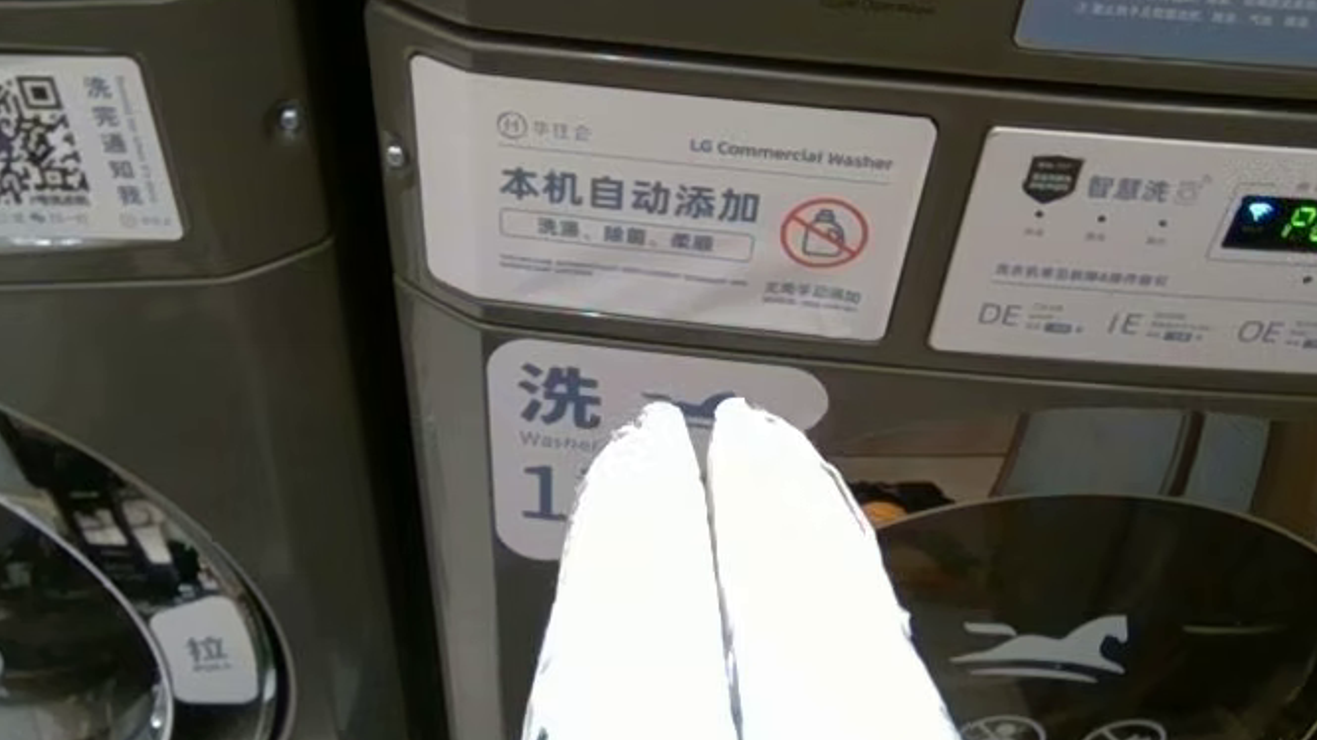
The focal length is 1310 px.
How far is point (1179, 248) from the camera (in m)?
0.483
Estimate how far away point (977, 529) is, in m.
0.640
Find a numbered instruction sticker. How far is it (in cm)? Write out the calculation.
Pixel: (620, 202)
Edges: (422, 174), (908, 233)
Apparent size = sqrt((908 - 422)**2 + (233 - 174)**2) = 490 px
Real size ~ 18.8 cm
Distance from the camera = focal length * real size / apparent size = 1310 * 18.8 / 490 = 50.3 cm
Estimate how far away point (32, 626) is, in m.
0.778
